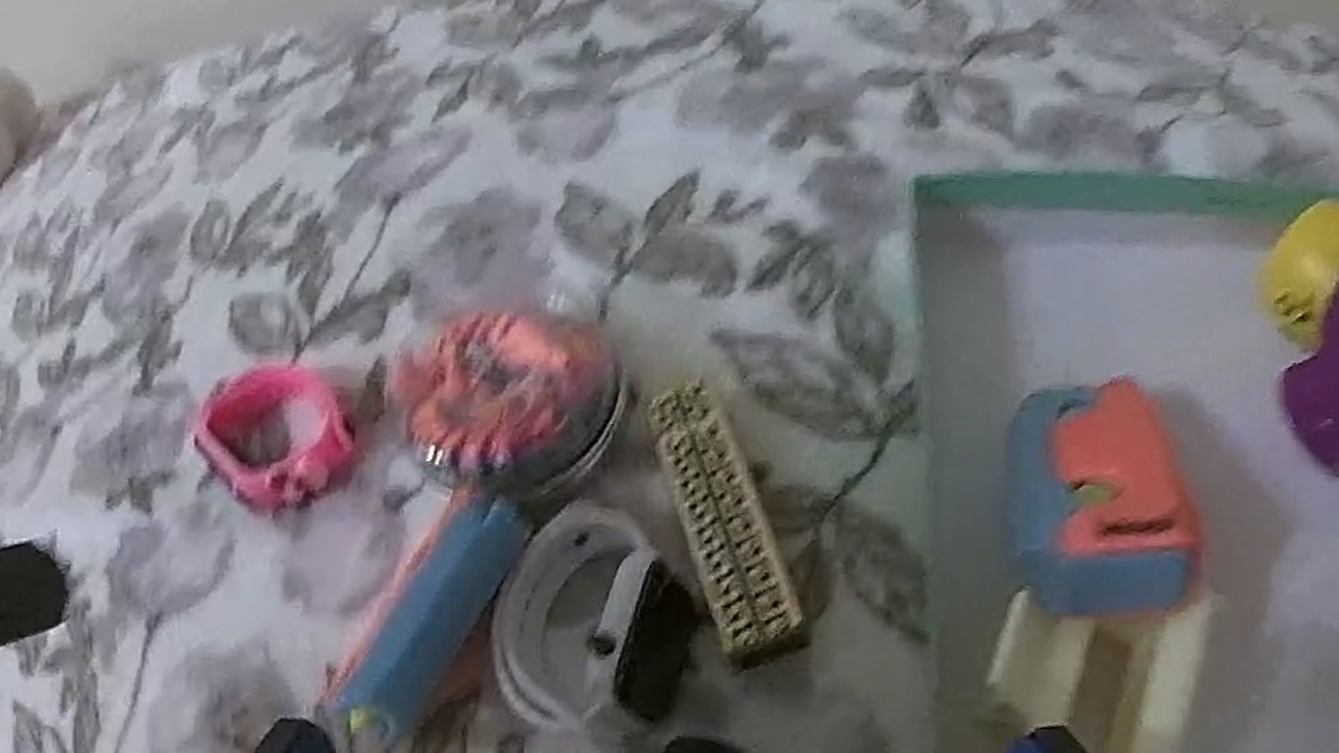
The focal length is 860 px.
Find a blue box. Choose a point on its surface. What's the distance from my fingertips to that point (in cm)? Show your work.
Where the fingertips would meet: at (672, 719), depth ≈ 12.9 cm
Blue box: at (428, 610), depth ≈ 19.9 cm
Forward = object depth − fingertip depth = 19.9 − 12.9 = 7.0 cm
Right of the fingertips ≈ -5.8 cm
Down from the fingertips ≈ -0.6 cm
Straight-line distance = √(forward² + right² + down²) = √(7.0² + (-5.8)² + (-0.6)²) = 9.1 cm
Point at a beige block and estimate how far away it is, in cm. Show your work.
Position in the image: (730, 540)
Edges: (683, 536), (764, 505)
Apparent size = √((764 − 683)² + (536 − 505)²) = 87 px
Actual size ≈ 2.2 cm
Distance = focal length × actual size ÷ apparent size = 860 × 2.2 ÷ 87 = 21.7 cm
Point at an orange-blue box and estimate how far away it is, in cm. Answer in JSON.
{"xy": [1104, 498], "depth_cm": 16.5}
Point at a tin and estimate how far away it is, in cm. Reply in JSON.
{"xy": [512, 393], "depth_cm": 23.3}
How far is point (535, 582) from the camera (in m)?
0.223
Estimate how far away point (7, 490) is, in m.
0.314
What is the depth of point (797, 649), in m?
0.209
